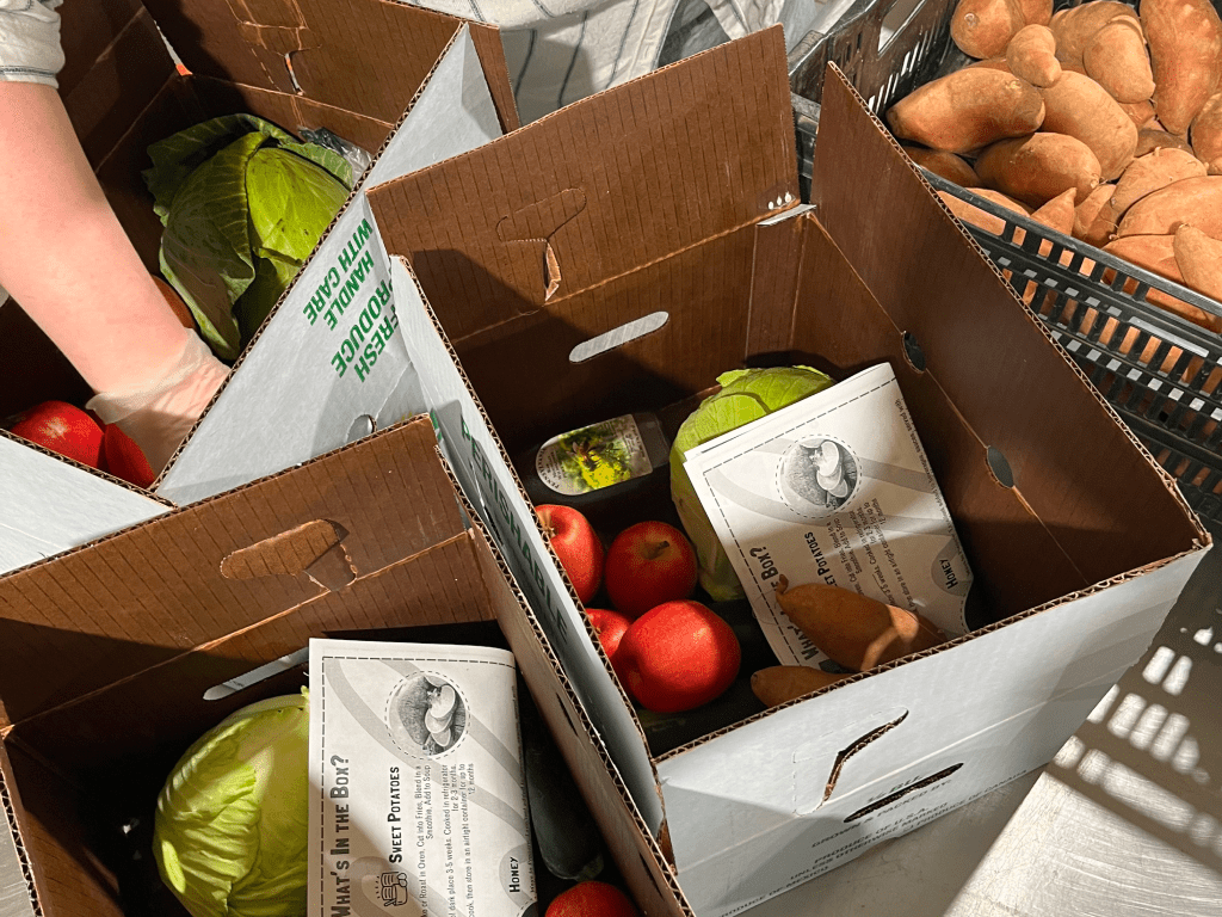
[request] Measure the width of the red apple at <678, 657> from the image. A rough figure will do.
[reply] 7 cm
